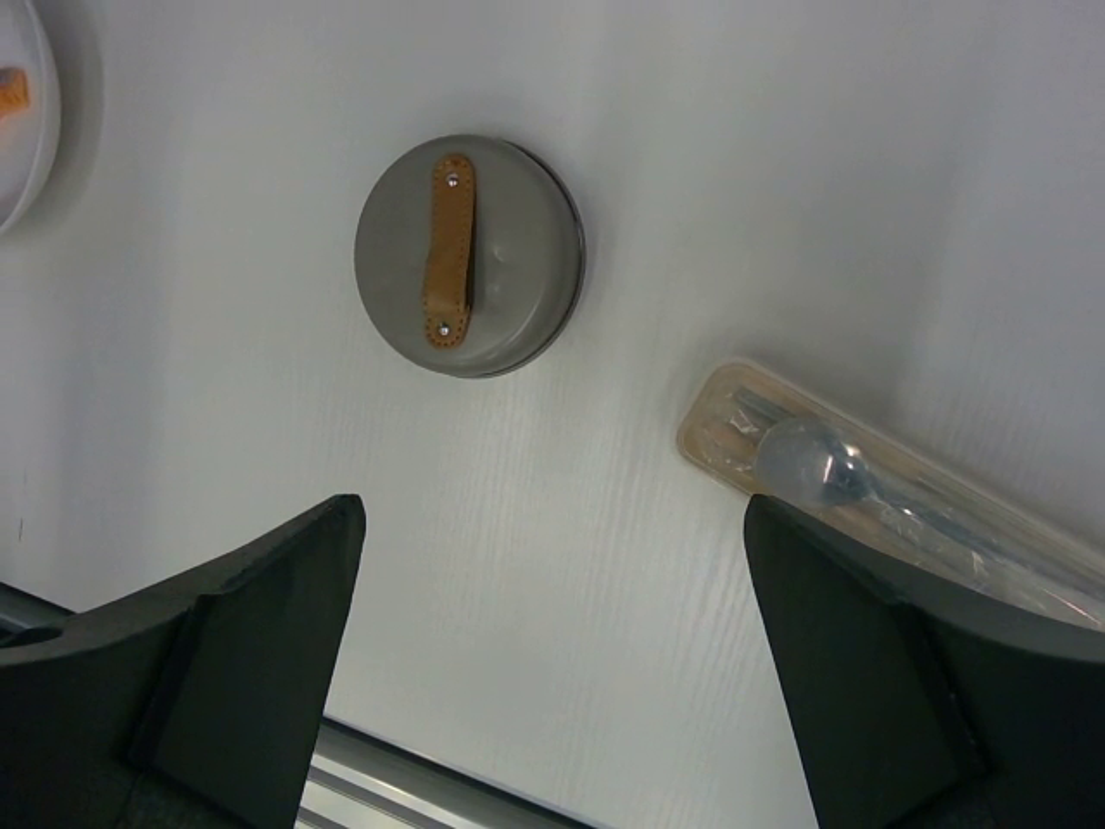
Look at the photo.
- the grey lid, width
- 4.2 in
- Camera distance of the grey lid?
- 11.2 in
